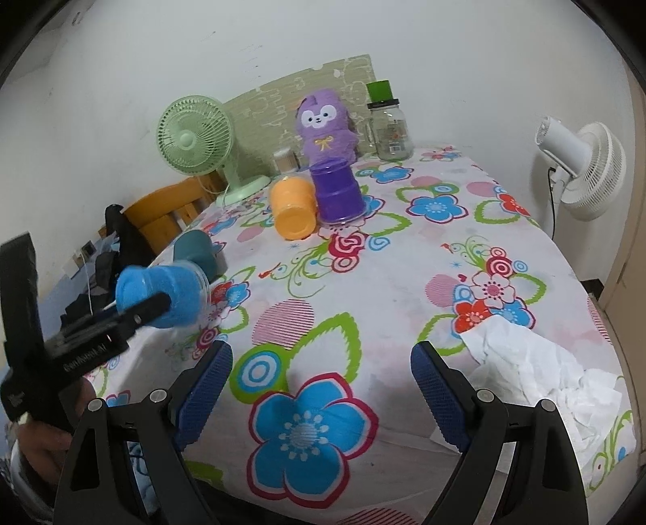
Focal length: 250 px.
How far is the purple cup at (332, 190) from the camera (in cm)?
32.2
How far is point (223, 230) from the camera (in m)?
0.46
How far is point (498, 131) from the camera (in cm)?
47.4
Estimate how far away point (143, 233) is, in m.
0.93
